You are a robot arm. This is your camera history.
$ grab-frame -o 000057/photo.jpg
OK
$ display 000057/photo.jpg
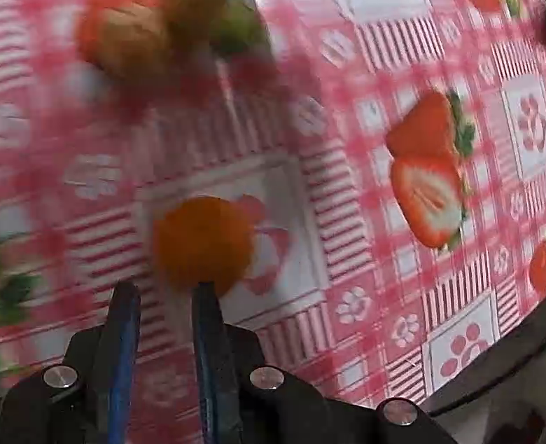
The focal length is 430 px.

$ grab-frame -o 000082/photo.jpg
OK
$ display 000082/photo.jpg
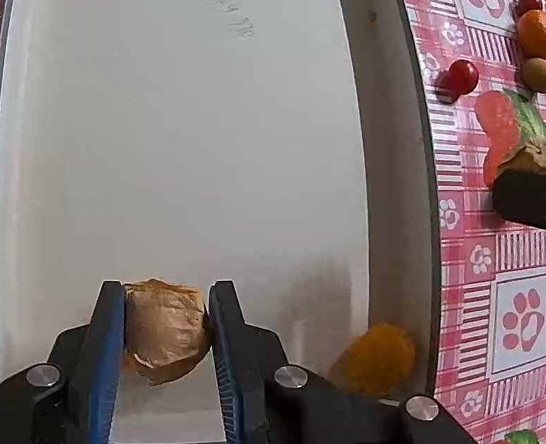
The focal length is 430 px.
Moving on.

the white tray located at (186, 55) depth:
21.3 centimetres.
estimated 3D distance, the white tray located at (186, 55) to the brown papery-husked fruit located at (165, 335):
15.9 centimetres.
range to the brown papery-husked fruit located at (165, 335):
10.8 centimetres.
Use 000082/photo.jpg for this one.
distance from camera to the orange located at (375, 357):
20.6 centimetres.
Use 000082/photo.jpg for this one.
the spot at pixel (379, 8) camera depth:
23.7 centimetres.
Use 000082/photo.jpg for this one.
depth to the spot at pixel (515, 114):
28.0 centimetres.
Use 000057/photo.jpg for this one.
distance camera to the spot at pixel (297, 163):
17.5 centimetres.
